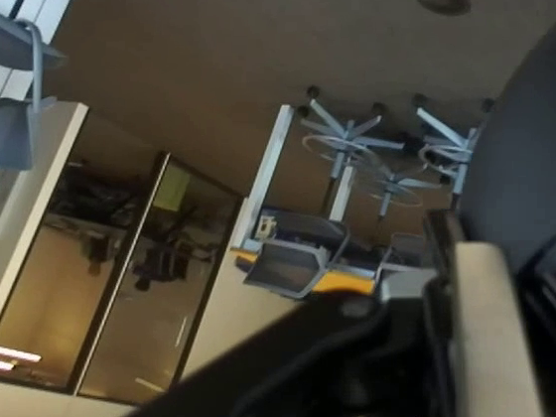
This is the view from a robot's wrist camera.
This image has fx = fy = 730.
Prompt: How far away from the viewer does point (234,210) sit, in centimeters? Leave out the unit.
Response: 732.6

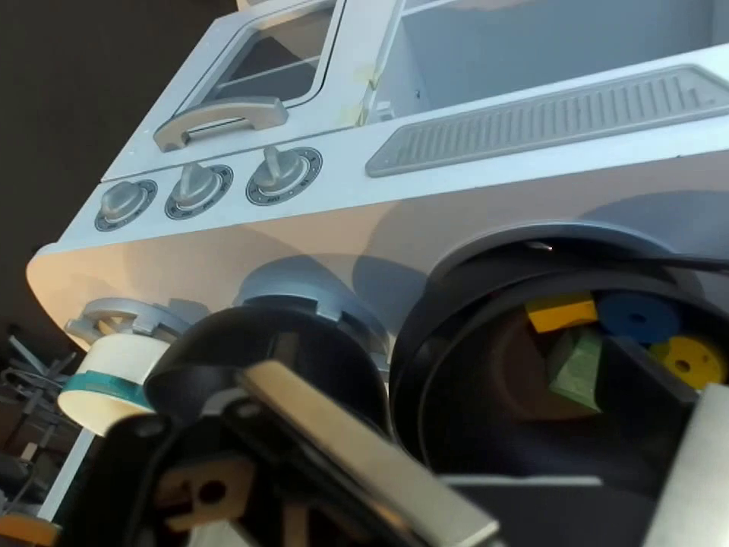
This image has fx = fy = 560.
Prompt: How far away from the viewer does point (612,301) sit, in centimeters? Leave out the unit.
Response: 27.1

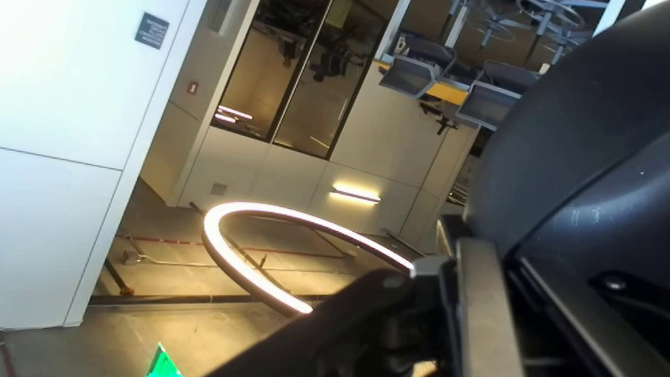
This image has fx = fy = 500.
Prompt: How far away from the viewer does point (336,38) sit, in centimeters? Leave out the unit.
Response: 656.9

